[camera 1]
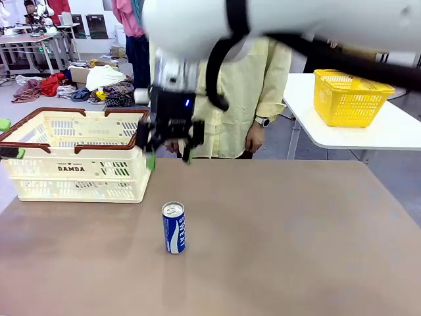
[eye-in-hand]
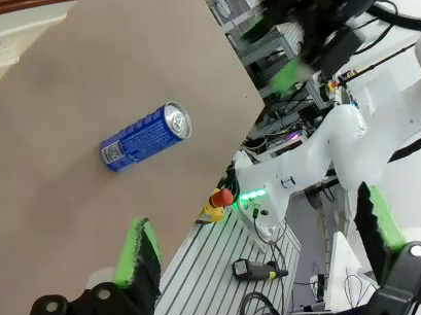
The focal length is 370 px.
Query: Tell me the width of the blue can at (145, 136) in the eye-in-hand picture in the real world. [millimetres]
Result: 49
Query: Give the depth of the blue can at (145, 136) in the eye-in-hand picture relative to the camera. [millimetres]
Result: 471
